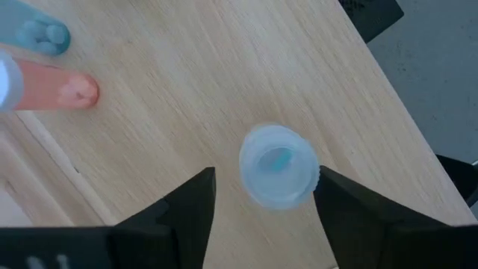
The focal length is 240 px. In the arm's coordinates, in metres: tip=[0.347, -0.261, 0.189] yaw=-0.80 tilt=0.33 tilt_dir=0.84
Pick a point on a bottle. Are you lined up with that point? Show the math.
Bottle: at (278, 156)
Spot straight below the gripper: (266, 177)
Error right in the picture ≈ 0.003 m
Error up in the picture ≈ 0.012 m
Picture right, in the arm's axes = (cos(yaw), sin(yaw)) = (cos(-0.80), sin(-0.80)) = (0.697, -0.717)
Picture up, in the arm's axes = (-sin(yaw), cos(yaw)) = (0.717, 0.697)
Move = error right × picture right + error up × picture up = 0.003 × (0.697, -0.717) + 0.012 × (0.717, 0.697) = (0.011, 0.006) m
New position = tip + move = (0.347, -0.261) + (0.011, 0.006) = (0.358, -0.255) m
Length of the move = √(0.011² + 0.006²) = 0.013 m
Lined up (within 0.02 m)? 0.013 < 0.02, so yes
